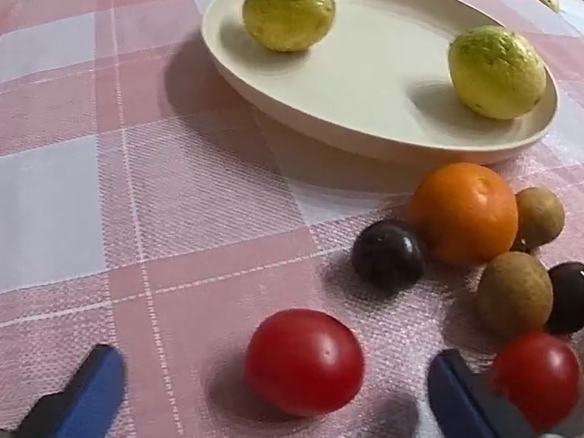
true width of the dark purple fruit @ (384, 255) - 0.024 m
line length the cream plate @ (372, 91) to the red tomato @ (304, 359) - 0.160 m
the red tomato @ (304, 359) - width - 0.033 m
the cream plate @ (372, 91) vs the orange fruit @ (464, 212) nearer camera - the orange fruit
